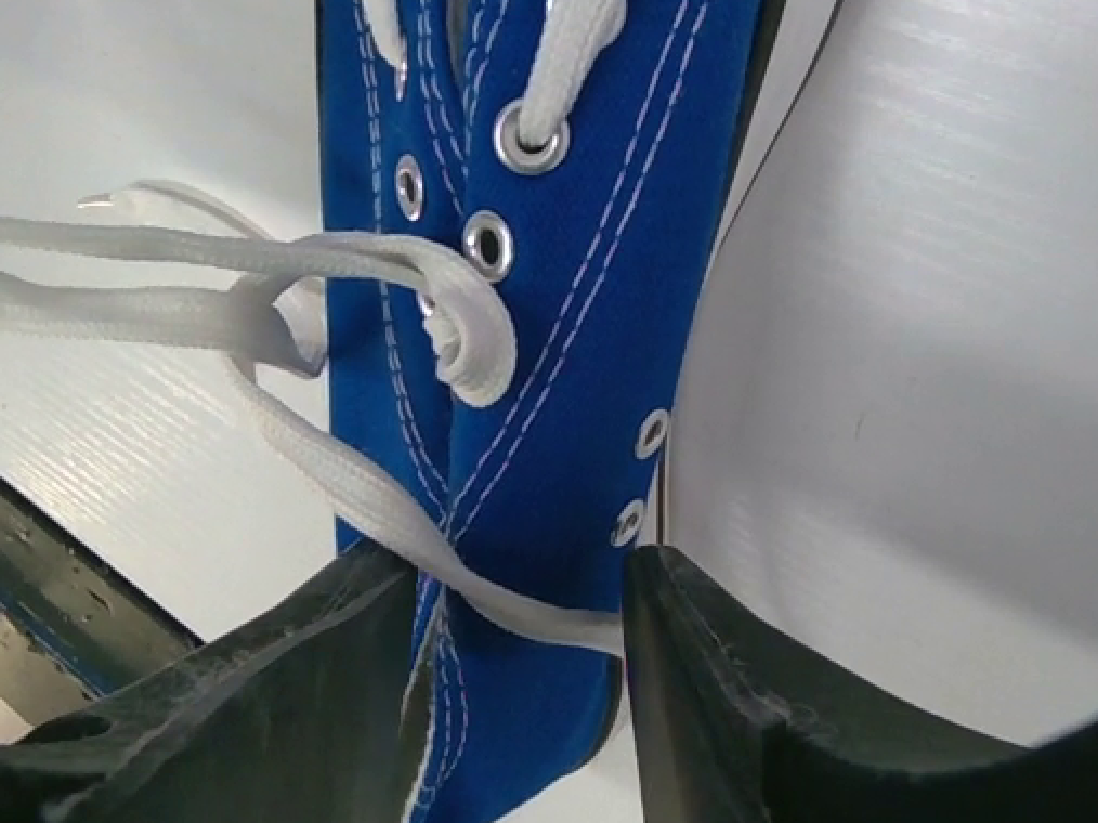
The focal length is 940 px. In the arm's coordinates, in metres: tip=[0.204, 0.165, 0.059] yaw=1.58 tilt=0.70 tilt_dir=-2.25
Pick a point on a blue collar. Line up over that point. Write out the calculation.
Blue collar: pixel (540, 464)
Spot straight below the gripper: (514, 554)
Gap right in the picture ≈ 0.006 m
Gap up in the picture ≈ 0.018 m
Picture right, in the arm's axes = (cos(yaw), sin(yaw)) = (cos(1.58), sin(1.58)) = (-0.009, 1.000)
Picture up, in the arm's axes = (-sin(yaw), cos(yaw)) = (-1.000, -0.009)
Move = gap right × picture right + gap up × picture up = 0.006 × (-0.009, 1.000) + 0.018 × (-1.000, -0.009) = (-0.018, 0.006) m
New position = tip + move = (0.204, 0.165) + (-0.018, 0.006) = (0.186, 0.171) m
Length of the move = √((-0.018)² + 0.006²) = 0.019 m
Lined up before moving (within 0.02 m)? 0.019 < 0.02, so yes
